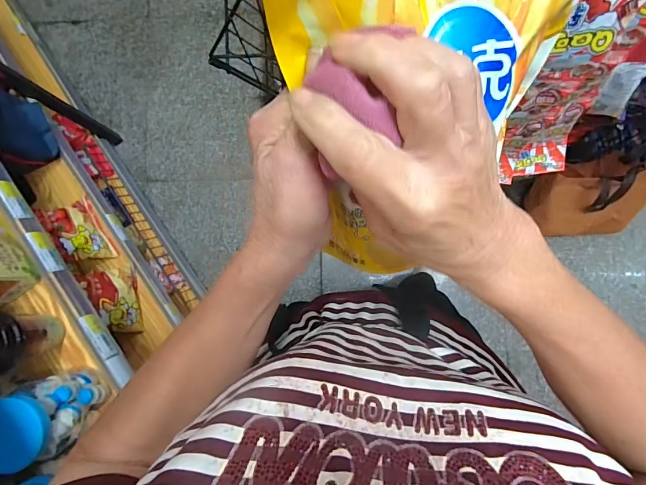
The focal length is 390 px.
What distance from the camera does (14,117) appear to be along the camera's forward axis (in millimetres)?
920

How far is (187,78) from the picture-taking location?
1.39 meters

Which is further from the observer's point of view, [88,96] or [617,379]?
[88,96]

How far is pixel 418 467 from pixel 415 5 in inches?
9.47

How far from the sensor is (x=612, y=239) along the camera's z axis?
126.9cm

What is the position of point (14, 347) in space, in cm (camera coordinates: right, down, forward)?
(-41.9, 14.3, 54.5)

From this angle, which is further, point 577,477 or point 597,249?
point 597,249

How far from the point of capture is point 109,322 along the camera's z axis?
34.25 inches

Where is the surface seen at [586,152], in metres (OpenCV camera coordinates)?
(0.747, -0.253, 1.084)

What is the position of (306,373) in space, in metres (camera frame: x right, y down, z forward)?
(-0.010, 0.082, 0.245)

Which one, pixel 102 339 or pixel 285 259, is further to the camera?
pixel 102 339

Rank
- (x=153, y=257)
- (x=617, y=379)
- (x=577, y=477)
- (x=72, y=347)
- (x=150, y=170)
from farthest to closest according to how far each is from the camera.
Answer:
(x=150, y=170)
(x=153, y=257)
(x=72, y=347)
(x=617, y=379)
(x=577, y=477)

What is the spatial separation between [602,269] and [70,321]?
1471 mm

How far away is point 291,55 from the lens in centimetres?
20.5

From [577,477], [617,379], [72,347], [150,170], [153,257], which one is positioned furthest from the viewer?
[150,170]

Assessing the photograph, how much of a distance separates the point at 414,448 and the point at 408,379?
4.3 cm

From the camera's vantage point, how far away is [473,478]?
20.9 cm

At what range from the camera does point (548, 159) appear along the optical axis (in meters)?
0.55

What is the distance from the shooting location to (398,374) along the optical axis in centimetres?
25.7

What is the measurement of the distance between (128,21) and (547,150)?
1.51m

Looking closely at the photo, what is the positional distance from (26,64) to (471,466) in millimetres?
1663

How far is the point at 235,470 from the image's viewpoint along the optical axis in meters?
0.20

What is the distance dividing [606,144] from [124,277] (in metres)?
1.35
